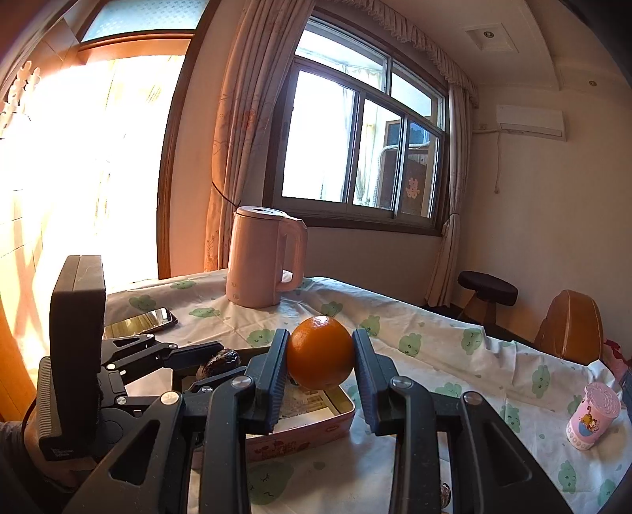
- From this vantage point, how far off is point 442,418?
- roughly 61 millimeters
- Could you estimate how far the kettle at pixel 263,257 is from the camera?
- roughly 517 millimeters
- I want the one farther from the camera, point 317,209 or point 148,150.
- point 317,209
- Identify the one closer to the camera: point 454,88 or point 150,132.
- point 150,132
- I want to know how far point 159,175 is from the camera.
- roughly 892 millimeters
